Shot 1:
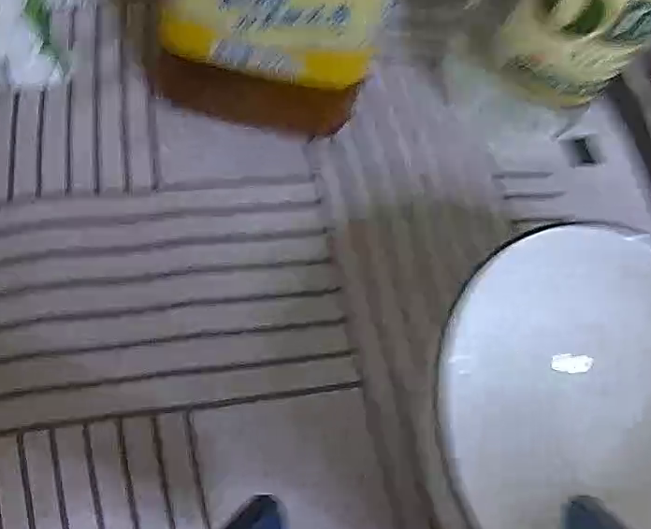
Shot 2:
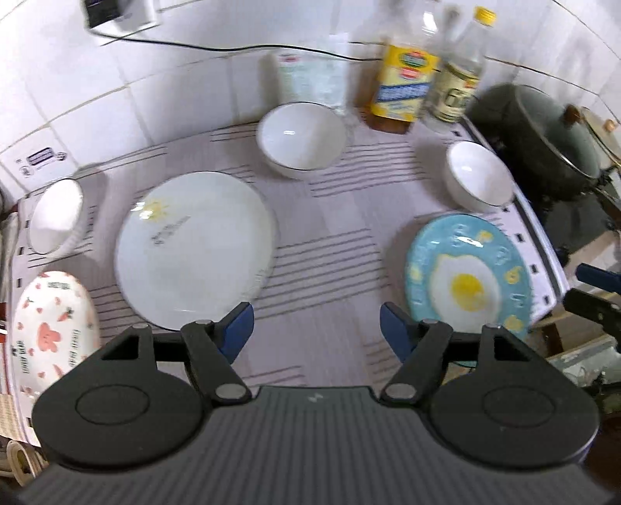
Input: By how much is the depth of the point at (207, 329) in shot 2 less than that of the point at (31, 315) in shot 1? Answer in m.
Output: 0.111 m
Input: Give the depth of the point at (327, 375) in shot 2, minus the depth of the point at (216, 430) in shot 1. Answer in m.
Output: 0.090 m
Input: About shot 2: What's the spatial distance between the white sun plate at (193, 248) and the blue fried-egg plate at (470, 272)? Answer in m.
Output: ~0.363 m
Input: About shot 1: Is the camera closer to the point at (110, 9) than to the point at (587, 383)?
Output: no
